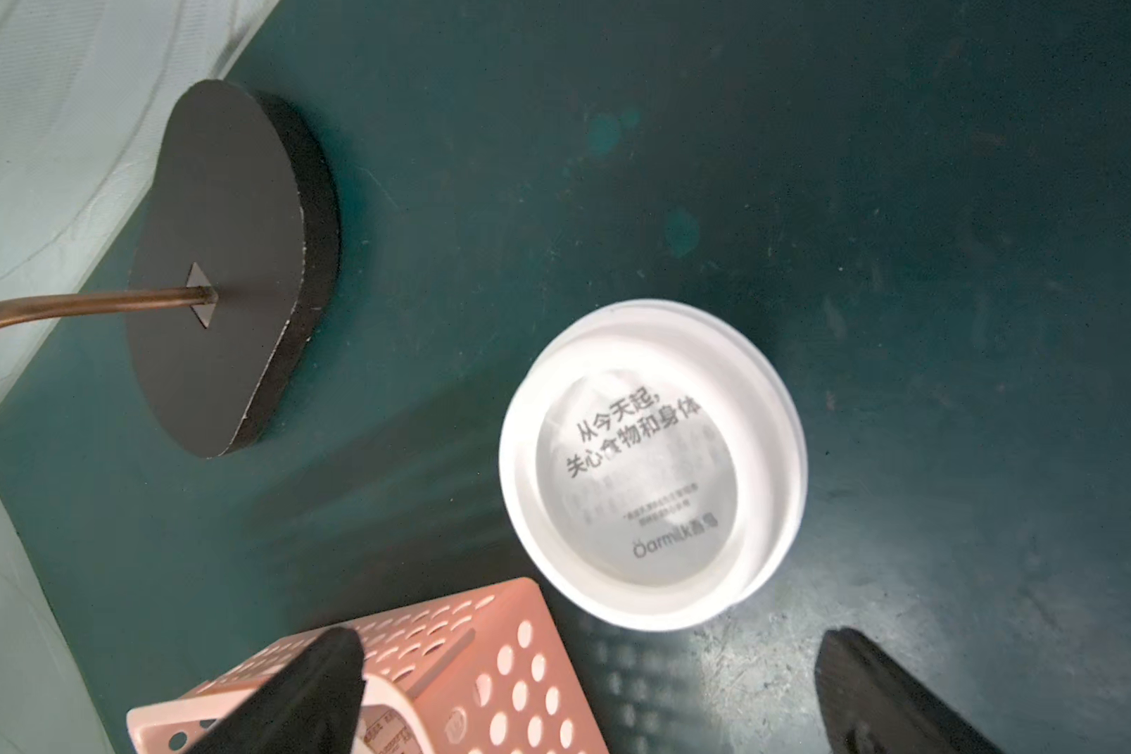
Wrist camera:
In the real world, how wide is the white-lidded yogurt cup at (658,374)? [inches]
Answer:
roughly 2.7 inches
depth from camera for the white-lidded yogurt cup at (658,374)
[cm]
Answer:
Its depth is about 9.5 centimetres.
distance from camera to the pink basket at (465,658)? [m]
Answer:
Roughly 0.170 metres.
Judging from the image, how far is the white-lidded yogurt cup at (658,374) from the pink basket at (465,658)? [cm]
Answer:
Looks like 13.2 centimetres.
